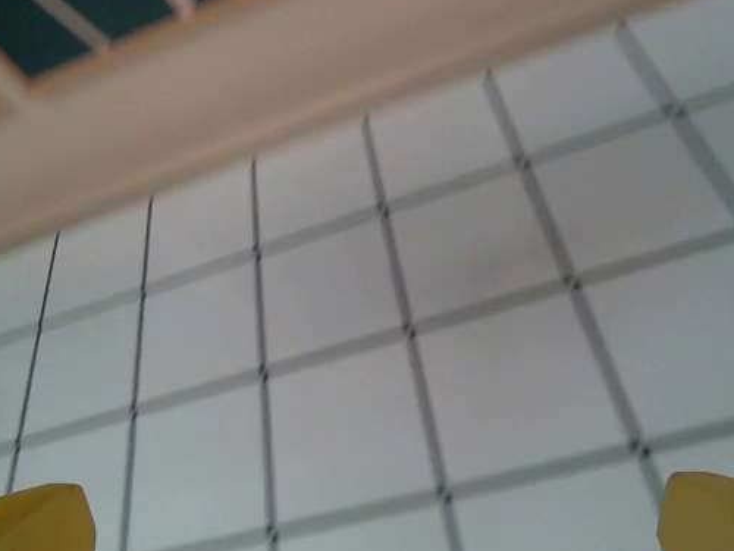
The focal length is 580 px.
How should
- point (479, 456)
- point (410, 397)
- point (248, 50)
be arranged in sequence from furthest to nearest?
point (248, 50), point (410, 397), point (479, 456)

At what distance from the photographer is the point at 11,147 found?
0.499 metres

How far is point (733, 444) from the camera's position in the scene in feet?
0.886

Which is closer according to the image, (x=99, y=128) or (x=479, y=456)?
(x=479, y=456)

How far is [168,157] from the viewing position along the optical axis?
524mm

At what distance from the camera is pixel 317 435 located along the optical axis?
13.37 inches

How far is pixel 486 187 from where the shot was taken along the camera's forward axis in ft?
1.291

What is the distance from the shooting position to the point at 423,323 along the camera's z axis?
0.356m

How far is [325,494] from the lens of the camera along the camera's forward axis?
320 millimetres

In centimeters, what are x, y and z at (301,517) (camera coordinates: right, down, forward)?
(-3.6, 13.5, 31.7)

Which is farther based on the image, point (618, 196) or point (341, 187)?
point (341, 187)

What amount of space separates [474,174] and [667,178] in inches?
4.68

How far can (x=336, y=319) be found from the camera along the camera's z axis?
14.85 inches

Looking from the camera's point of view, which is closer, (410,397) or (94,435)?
(410,397)

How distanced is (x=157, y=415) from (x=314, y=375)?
11.5cm

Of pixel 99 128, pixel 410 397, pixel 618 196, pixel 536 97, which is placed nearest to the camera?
pixel 410 397

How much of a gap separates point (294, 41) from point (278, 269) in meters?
0.183

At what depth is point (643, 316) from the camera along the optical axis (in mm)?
315

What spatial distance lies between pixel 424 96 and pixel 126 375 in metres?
0.307

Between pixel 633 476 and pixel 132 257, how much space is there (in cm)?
39.2

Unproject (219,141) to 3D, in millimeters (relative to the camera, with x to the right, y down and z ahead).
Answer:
(-131, -119, 518)

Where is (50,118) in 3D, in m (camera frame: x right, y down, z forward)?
(-0.264, -0.131, 0.480)

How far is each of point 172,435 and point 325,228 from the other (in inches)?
6.91
